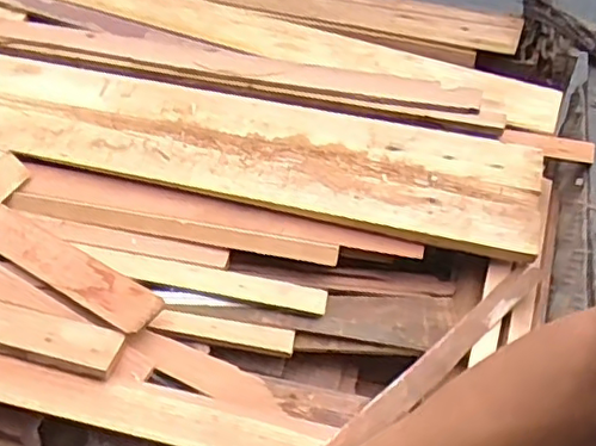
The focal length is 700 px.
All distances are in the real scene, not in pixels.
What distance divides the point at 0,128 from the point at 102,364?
0.343 meters

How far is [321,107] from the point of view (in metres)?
0.795

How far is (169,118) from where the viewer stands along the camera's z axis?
796 millimetres

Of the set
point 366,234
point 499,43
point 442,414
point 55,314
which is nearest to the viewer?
point 442,414

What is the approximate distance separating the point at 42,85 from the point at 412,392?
55.2 centimetres

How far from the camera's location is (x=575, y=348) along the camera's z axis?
0.374 meters

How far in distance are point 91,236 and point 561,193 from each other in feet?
1.734

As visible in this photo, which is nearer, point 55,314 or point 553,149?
point 55,314

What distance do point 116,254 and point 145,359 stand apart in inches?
5.13

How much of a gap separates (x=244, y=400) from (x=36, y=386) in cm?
17.8

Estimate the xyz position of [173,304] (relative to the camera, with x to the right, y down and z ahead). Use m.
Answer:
(-0.121, 0.080, 0.680)

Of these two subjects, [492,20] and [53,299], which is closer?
[53,299]

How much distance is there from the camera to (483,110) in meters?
0.802

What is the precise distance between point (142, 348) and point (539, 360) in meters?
0.372

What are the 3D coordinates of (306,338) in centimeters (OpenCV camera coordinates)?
(0.8, 11.3, 68.0)

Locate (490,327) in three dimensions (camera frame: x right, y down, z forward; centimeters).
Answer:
(18.3, 10.0, 66.8)

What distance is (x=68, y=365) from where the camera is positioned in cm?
59.9

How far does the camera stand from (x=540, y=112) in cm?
86.1

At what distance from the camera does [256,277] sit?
699mm

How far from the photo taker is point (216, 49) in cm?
88.3

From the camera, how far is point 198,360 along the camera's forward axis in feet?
2.101

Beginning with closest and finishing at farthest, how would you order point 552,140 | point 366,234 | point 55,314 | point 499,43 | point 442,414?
point 442,414 < point 55,314 < point 366,234 < point 552,140 < point 499,43

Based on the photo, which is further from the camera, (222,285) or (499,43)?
(499,43)
